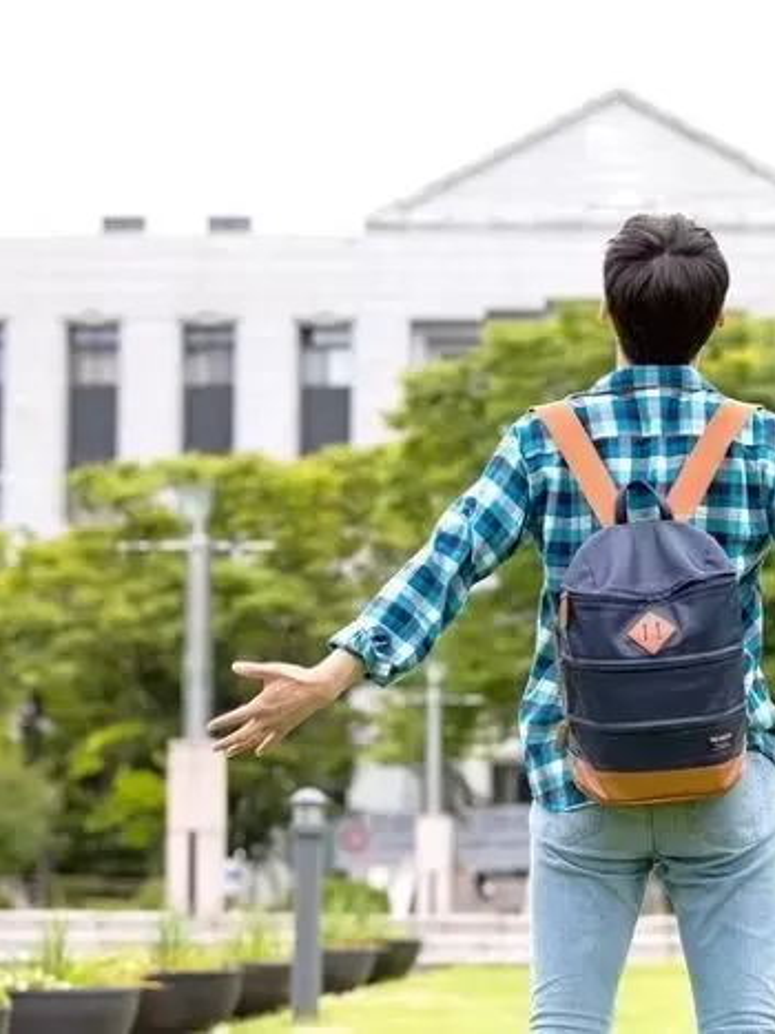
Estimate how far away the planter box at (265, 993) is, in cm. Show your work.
Opposite edges: (238, 994), (289, 994)
Physical size ≈ 26.5 cm
Size in pixels = 289 − 238 = 51 px
Focal length ≈ 3670 px
Depth = focal length × physical size / size in pixels = 3670 × 26.5 / 51 = 1907.0 cm
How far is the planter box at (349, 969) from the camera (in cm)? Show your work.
Opposite edges: (322, 959), (376, 959)
Physical size ≈ 32.2 cm
Size in pixels = 376 − 322 = 54 px
Depth = focal length × physical size / size in pixels = 3670 × 32.2 / 54 = 2188.4 cm
